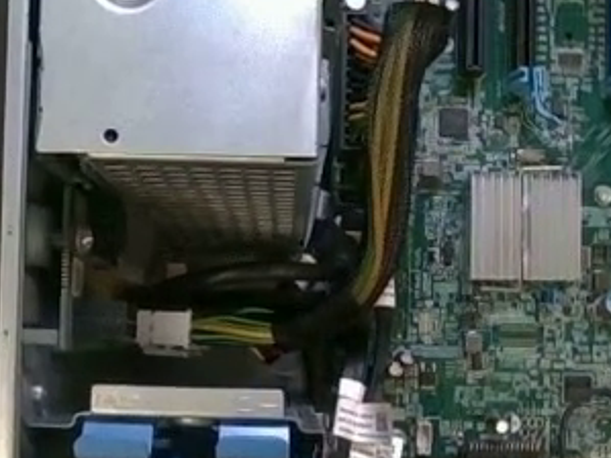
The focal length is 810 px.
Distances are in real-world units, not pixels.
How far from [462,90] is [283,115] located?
0.171 m

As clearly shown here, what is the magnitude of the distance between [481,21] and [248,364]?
0.168 metres

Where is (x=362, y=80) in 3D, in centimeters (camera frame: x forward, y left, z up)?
(30.6, -2.1, 5.3)

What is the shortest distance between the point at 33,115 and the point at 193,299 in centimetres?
8.2

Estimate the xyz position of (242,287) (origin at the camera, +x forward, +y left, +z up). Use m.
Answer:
(0.253, 0.020, -0.019)

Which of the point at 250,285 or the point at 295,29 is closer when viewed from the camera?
the point at 295,29

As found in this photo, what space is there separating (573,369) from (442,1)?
155mm

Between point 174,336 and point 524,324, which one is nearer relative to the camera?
point 174,336

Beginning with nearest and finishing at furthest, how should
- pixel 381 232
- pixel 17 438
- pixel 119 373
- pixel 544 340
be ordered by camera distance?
1. pixel 17 438
2. pixel 119 373
3. pixel 381 232
4. pixel 544 340

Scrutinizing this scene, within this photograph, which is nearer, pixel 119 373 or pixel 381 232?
pixel 119 373

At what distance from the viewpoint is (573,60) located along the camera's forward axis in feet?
1.103

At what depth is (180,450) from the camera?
0.190 m

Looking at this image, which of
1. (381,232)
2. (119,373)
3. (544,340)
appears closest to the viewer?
(119,373)

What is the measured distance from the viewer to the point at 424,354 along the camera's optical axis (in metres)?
0.316

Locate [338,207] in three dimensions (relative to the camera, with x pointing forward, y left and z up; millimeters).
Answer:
(316, -13, 7)

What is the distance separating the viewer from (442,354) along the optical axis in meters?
0.316

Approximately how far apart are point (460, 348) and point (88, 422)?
0.580 feet

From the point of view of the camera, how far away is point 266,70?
0.597 ft

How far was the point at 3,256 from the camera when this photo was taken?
6.67 inches

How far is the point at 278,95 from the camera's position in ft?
0.594

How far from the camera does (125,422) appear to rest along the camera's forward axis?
0.590 ft

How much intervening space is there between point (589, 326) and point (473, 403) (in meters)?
0.056

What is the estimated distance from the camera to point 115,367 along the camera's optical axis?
220 mm
